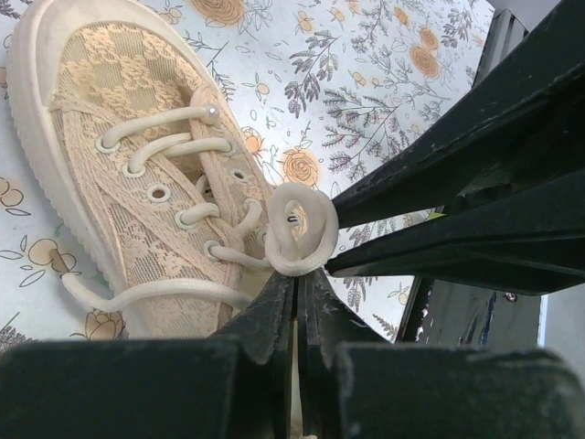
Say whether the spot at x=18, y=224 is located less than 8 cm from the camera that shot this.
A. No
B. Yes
A. No
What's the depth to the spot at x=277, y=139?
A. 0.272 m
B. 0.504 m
A. 0.272 m
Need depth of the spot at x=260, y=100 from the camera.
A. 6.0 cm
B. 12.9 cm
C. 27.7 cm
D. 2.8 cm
C. 27.7 cm
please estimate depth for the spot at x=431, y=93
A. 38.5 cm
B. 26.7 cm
A. 38.5 cm
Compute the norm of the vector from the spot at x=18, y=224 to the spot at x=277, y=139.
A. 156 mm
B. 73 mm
A. 156 mm
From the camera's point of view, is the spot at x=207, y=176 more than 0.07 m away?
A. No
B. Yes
B. Yes
